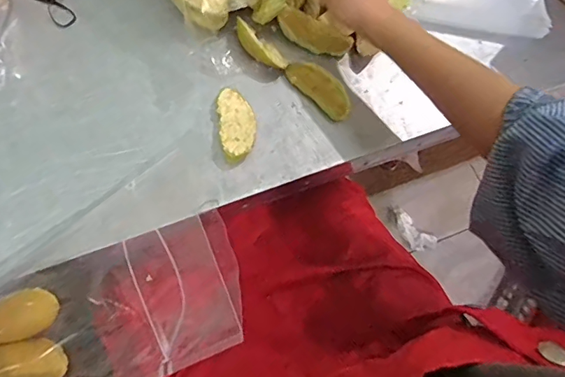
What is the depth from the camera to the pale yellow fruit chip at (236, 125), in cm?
52.6
